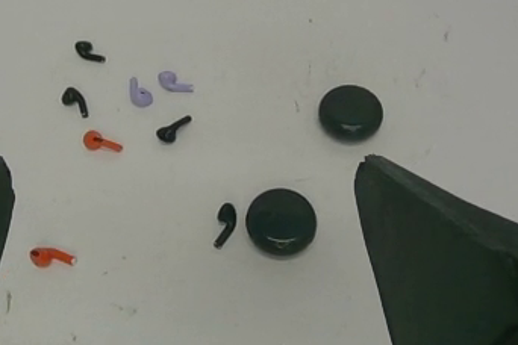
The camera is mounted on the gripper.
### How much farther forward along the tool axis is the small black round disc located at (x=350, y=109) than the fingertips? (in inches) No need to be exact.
approximately 8 inches

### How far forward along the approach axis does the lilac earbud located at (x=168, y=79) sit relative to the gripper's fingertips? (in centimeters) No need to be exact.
approximately 26 centimeters

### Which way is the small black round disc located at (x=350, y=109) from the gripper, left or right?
right

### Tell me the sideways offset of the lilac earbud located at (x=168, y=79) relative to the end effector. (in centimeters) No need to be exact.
left by 2 centimeters

